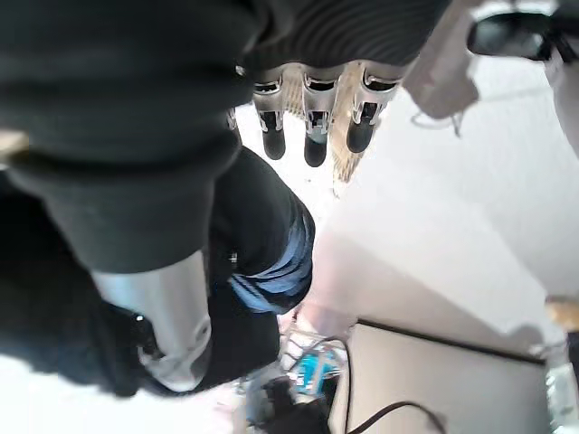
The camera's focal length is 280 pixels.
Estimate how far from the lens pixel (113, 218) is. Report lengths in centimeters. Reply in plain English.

6.6 cm, roughly.

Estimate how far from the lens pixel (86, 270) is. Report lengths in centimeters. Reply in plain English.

12.4 cm, roughly.

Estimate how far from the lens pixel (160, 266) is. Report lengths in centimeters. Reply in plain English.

8.0 cm, roughly.

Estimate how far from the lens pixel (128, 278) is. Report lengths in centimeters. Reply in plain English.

8.1 cm, roughly.

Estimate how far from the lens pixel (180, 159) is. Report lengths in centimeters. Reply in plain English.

6.2 cm, roughly.

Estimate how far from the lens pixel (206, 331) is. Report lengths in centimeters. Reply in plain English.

11.0 cm, roughly.

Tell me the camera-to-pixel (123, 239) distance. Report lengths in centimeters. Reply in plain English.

I'd estimate 7.1 cm.

